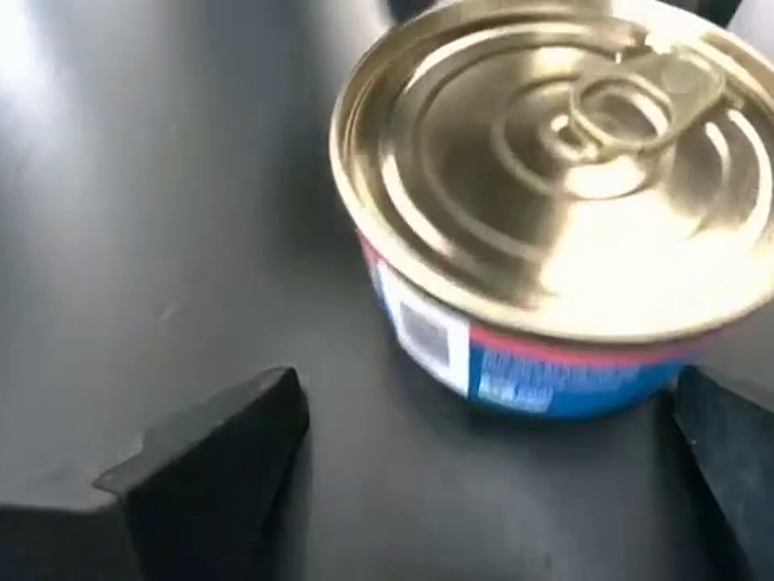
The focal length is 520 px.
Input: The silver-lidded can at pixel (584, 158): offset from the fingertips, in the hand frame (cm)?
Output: Should be 1.3 cm right, 4.7 cm up and 1.0 cm back.
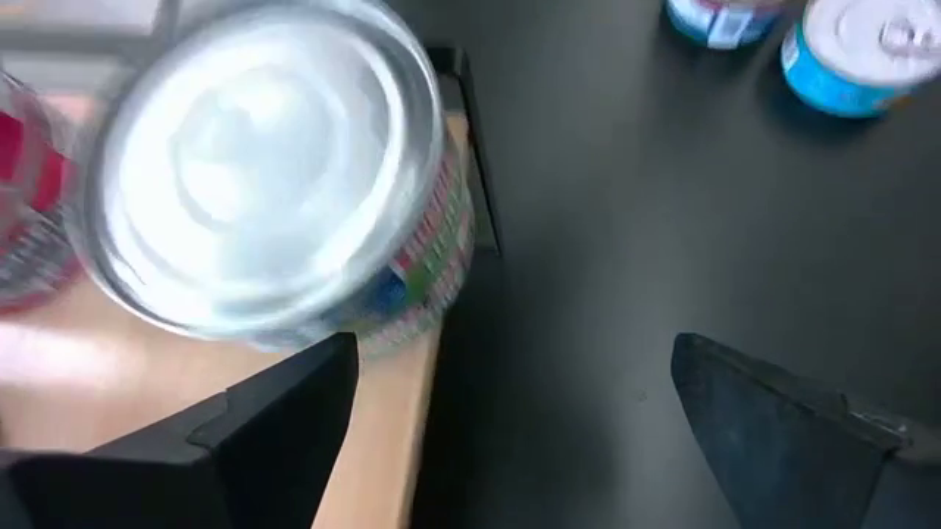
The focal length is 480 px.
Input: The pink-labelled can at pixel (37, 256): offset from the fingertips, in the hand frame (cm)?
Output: Should be 15.4 cm left, 0.6 cm up and 5.0 cm forward.
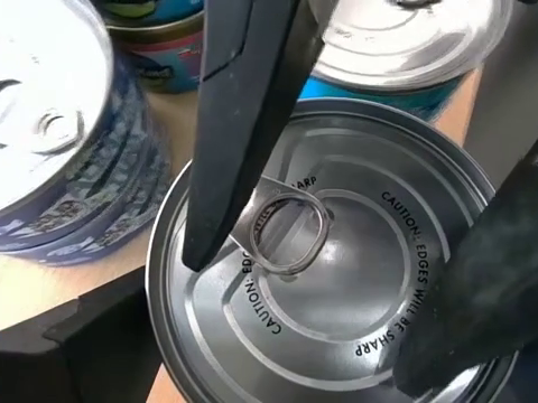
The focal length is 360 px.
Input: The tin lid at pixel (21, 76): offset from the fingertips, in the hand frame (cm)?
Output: Should be 8.7 cm left, 5.5 cm up and 1.2 cm forward.
